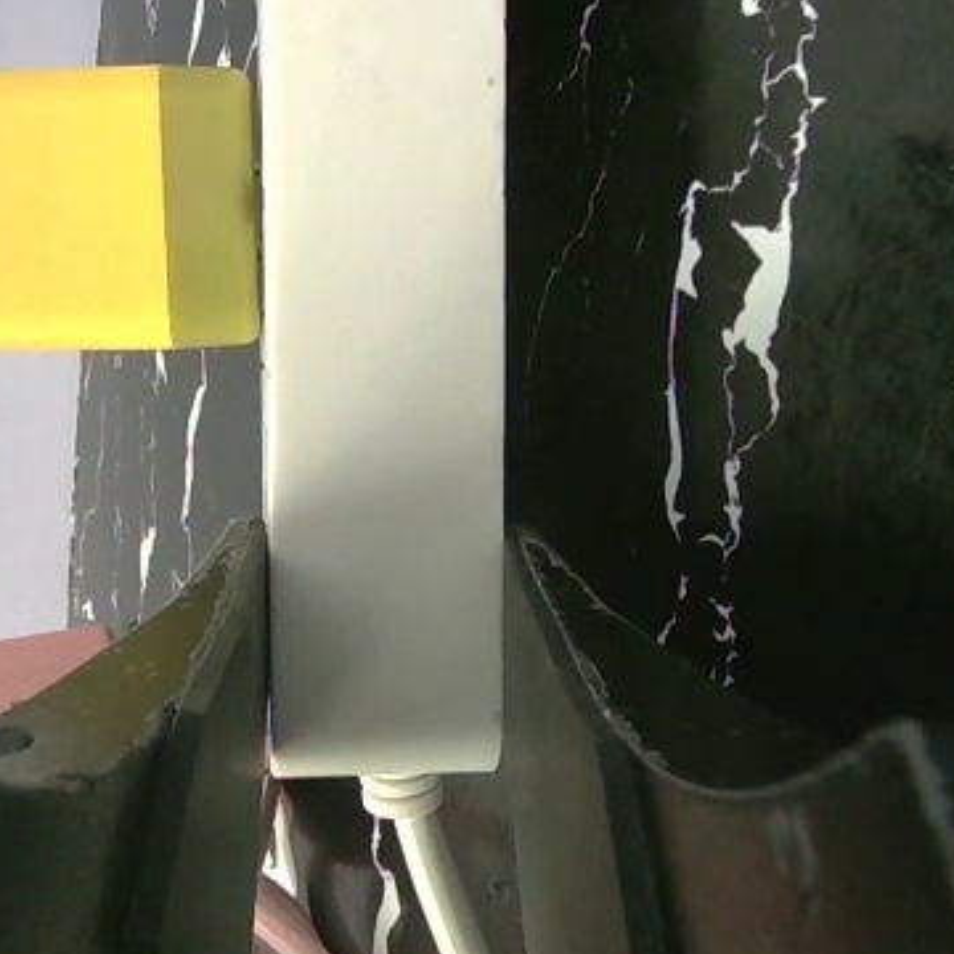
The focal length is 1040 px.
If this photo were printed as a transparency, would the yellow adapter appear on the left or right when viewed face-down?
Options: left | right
right
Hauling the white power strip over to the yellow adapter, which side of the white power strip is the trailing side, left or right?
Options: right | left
right
